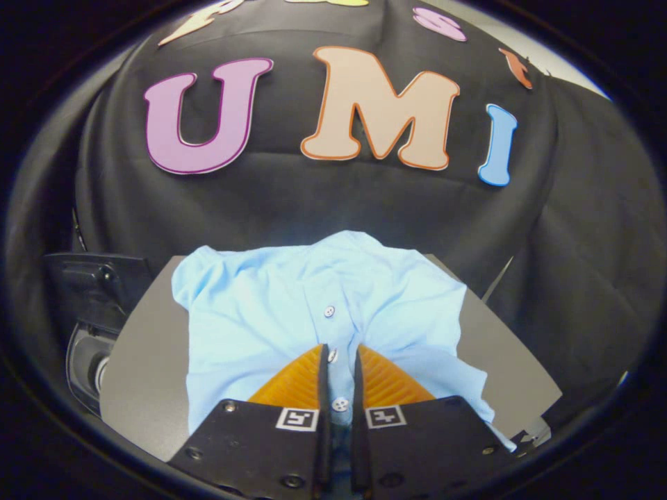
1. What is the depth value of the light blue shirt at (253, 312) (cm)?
~17.4 centimetres
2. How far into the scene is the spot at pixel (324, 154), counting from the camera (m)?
~0.443 metres
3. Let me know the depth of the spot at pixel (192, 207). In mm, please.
~480 millimetres
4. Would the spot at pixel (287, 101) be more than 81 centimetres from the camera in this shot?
no
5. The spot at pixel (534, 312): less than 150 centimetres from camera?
yes
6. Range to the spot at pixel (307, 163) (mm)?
~459 millimetres
